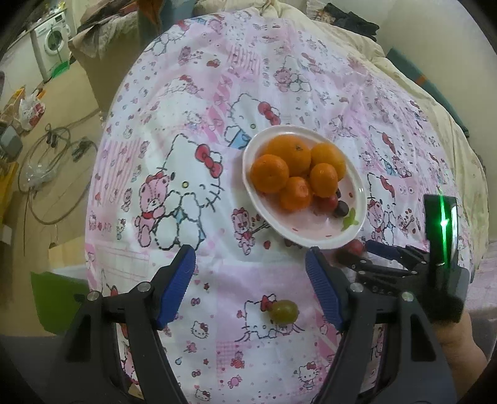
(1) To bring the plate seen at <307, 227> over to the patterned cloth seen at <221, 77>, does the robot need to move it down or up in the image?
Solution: Up.
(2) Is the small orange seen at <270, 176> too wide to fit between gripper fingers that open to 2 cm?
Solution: Yes.
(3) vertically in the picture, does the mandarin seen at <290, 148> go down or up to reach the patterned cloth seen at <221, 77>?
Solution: Up.
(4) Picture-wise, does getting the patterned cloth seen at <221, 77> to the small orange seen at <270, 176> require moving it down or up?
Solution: Down.
